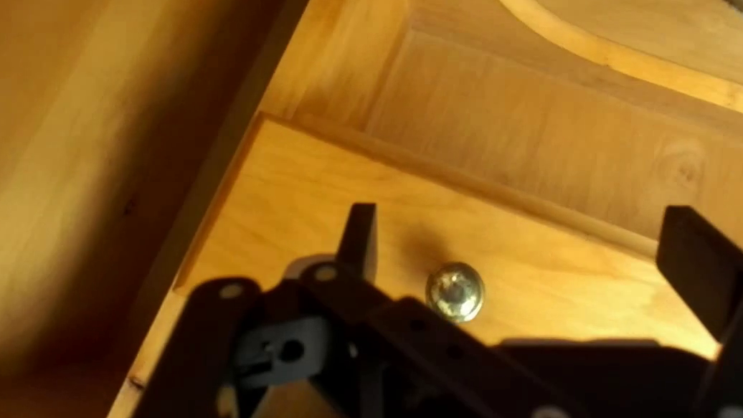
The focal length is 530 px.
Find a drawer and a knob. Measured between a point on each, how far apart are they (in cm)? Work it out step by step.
Drawer: at (499, 244), depth: about 20.8 cm
Knob: at (455, 292), depth: about 18.8 cm
Offset in the image plane: about 2.4 cm
Depth offset = 20.8 - 18.8 = 2.0 cm
Straight-line distance = sqrt(offset in the image plane^2 + depth offset^2) = sqrt(2.4^2 + 2.0^2) = 3.1 cm
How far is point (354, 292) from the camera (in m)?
0.109
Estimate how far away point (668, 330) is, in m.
0.199
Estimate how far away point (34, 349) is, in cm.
28.7
